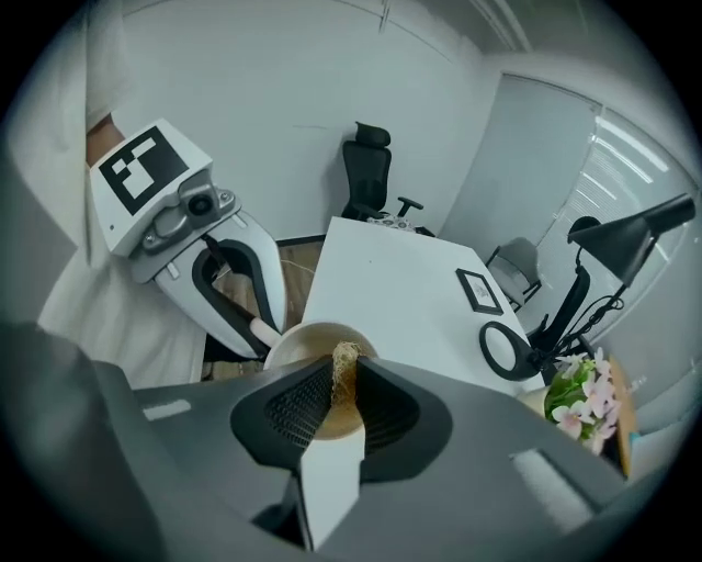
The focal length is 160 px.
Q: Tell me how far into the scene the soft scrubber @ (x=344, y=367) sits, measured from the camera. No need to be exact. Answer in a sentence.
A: The camera sees the soft scrubber @ (x=344, y=367) at a depth of 0.11m.
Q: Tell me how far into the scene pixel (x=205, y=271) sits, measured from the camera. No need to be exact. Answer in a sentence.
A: The camera sees pixel (x=205, y=271) at a depth of 0.11m.
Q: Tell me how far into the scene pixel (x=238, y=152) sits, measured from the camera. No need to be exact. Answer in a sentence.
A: The camera sees pixel (x=238, y=152) at a depth of 0.91m.
